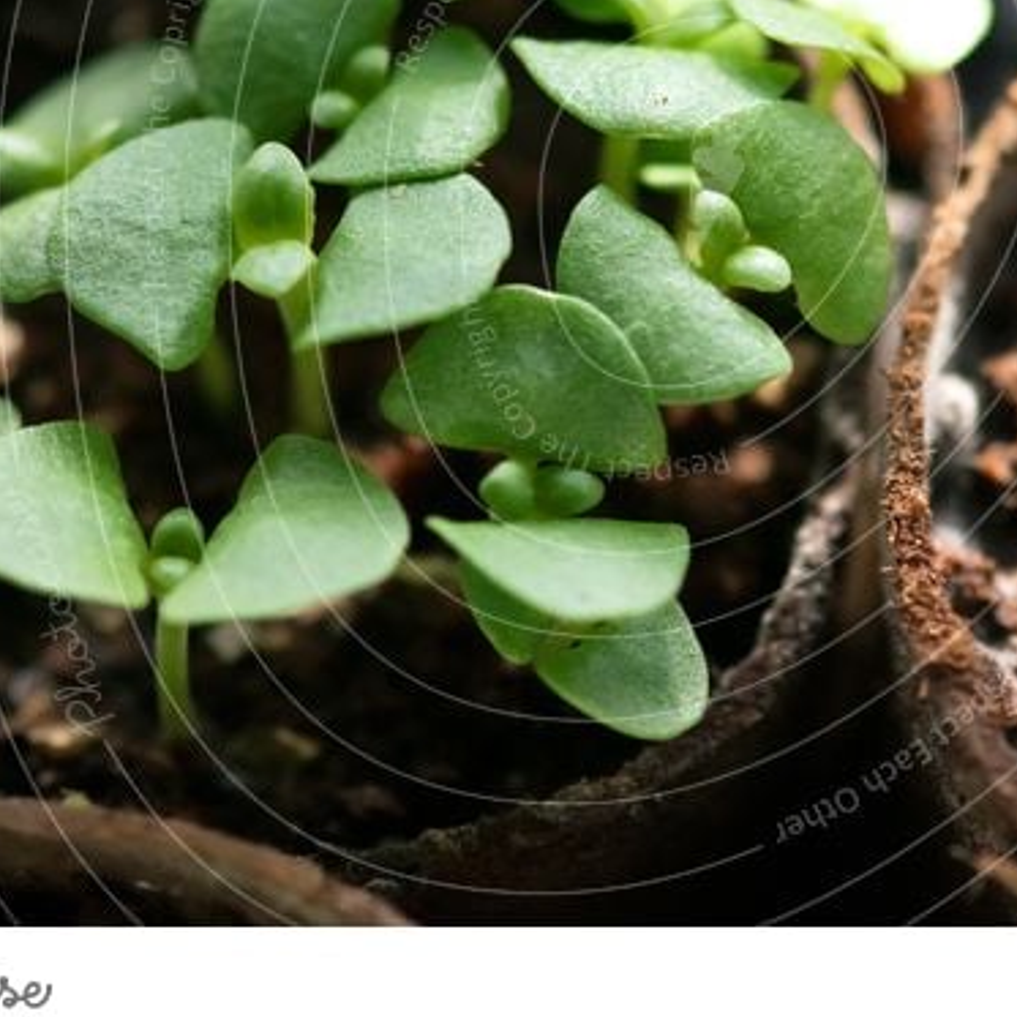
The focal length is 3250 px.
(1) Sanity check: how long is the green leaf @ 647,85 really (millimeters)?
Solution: 12mm
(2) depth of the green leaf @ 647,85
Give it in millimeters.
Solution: 153mm
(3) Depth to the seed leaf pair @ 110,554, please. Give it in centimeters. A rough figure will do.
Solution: 14cm
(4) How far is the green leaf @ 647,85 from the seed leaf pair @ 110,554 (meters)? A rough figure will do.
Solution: 0.03m
